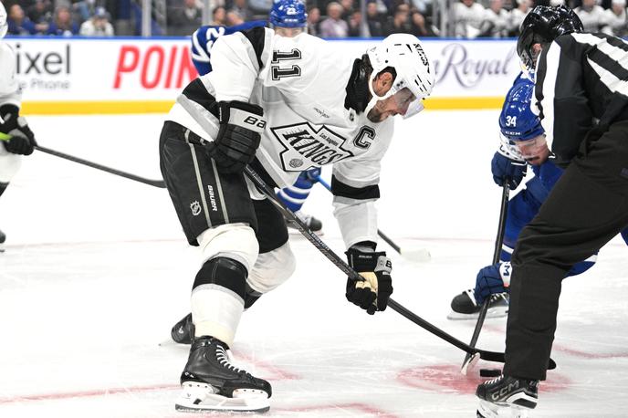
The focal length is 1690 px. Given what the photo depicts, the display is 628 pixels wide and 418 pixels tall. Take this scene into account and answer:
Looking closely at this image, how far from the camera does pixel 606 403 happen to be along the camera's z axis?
4.18m

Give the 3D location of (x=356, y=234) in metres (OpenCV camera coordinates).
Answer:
(0.11, 0.07, 4.50)

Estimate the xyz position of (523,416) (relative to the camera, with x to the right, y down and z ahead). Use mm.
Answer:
(449, 445, 3622)

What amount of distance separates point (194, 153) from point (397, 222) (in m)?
4.25

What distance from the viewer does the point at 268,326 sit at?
5.32 metres

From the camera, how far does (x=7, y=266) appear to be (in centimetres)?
653

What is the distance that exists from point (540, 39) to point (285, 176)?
110 cm

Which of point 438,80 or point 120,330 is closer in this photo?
point 120,330

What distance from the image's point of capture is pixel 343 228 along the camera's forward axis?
4.58m

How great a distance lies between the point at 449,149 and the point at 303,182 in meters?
5.19

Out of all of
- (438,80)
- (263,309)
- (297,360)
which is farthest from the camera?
(438,80)

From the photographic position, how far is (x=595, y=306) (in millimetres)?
5887

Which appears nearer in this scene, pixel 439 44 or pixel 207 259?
pixel 207 259

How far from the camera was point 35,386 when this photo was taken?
4.22 meters

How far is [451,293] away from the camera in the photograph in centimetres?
623

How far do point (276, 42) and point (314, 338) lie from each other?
1.27m

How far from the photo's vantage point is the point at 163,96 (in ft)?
49.0

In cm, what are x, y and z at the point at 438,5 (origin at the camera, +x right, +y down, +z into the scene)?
(127, -207, 1727)

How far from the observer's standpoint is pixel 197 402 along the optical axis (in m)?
3.68

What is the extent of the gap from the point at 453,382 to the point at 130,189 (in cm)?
523

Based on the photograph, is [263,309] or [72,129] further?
[72,129]

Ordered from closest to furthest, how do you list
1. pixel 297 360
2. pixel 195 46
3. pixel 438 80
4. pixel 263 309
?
pixel 297 360 → pixel 263 309 → pixel 195 46 → pixel 438 80

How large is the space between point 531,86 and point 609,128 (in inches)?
57.2
